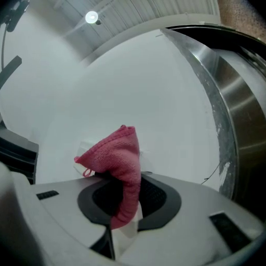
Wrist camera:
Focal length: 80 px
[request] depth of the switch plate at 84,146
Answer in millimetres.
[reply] Roughly 174 millimetres.
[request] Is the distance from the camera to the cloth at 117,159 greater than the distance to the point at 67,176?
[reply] no
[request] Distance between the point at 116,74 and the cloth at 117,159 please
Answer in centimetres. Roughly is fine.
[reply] The distance is about 31 centimetres.
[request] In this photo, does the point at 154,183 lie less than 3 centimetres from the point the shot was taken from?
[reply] no
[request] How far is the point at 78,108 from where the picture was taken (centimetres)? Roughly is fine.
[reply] Its depth is about 29 centimetres.
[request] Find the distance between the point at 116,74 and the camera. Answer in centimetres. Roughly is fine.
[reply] Around 25 centimetres.
